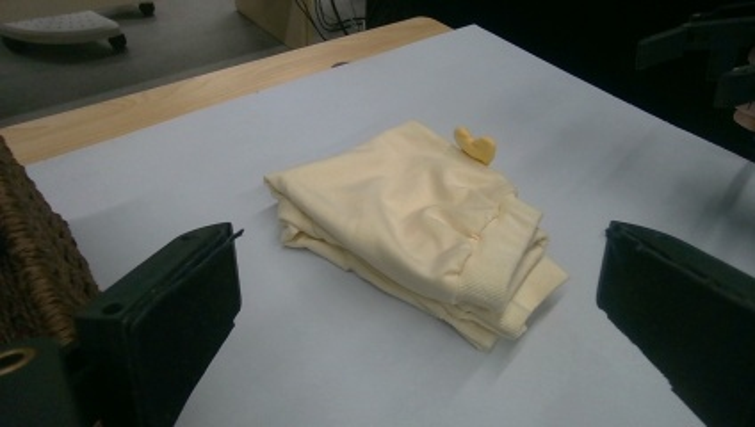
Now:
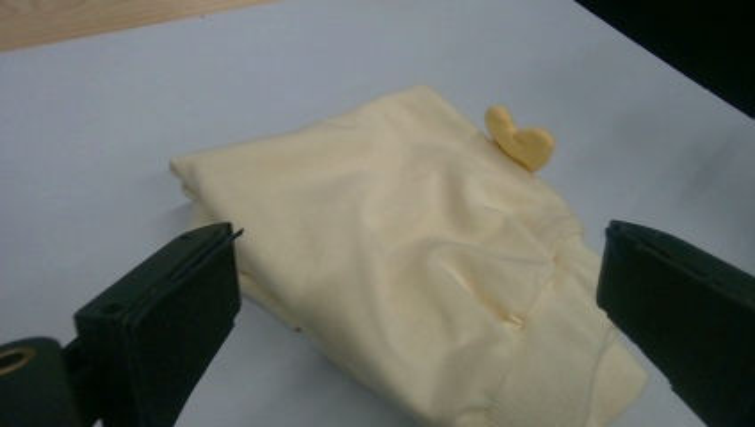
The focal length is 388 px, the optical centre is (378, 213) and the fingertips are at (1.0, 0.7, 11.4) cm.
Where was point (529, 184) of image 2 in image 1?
[484, 171]
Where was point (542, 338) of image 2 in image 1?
[489, 242]
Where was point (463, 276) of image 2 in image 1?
[444, 219]
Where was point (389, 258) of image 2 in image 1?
[401, 220]
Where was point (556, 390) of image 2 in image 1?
[497, 262]
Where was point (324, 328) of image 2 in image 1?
[369, 249]
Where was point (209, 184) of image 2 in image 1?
[291, 186]
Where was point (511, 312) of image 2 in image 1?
[472, 232]
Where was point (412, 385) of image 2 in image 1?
[419, 266]
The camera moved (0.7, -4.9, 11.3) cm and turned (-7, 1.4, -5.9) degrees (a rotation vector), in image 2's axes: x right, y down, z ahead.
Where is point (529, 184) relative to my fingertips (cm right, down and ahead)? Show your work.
In image 1: (484, 171)
Lens distortion: small
Corrected for the turn = (484, 171) rotated by (7, -1.4, 5.9) degrees = (482, 134)
Disparity in y = 134 − 184 = -50 px
Pixels from centre = 134 − 213 = -79 px
Depth = (focal length × move down − pixels from centre × move ahead) ÷ disparity = (388 × (-4.9) − (-79) × 11.3) ÷ (-50) = (-1901.2 − (-892.7)) ÷ (-50) = -1008.5 ÷ (-50) = 20.2 cm
Right of the camera = (x − centre x) × depth ÷ focal length = (529 − 378) × 20.2 ÷ 388 = 7.9 cm
Down from the camera = (y − centre y) × depth ÷ focal length = (184 − 213) × 20.2 ÷ 388 = -1.5 cm
From the fingertips = (right, down, depth) − fingertips = (7.9, -1.5, 20.2) − (1.0, 0.7, 11.4) = (6.9, -2.2, 8.8) cm
Is that point where the fingertips would close? no
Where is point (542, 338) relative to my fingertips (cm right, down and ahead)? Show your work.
In image 1: (489, 242)
Lens distortion: small
Corrected for the turn = (489, 242) rotated by (7, -1.4, 5.9) degrees = (477, 205)
Disparity in y = 205 − 338 = -133 px
Pixels from centre = 205 − 213 = -8 px
Depth = (focal length × move down − pixels from centre × move ahead) ÷ disparity = (388 × (-4.9) − (-8) × 11.3) ÷ (-133) = (-1901.2 − (-90.4)) ÷ (-133) = -1810.8 ÷ (-133) = 13.6 cm
Right of the camera = (x − centre x) × depth ÷ focal length = (542 − 378) × 13.6 ÷ 388 = 5.7 cm
Down from the camera = (y − centre y) × depth ÷ focal length = (338 − 213) × 13.6 ÷ 388 = 4.4 cm
From the fingertips = (right, down, depth) − fingertips = (5.7, 4.4, 13.6) − (1.0, 0.7, 11.4) = (4.7, 3.7, 2.2) cm
Is that point where the fingertips would close? no
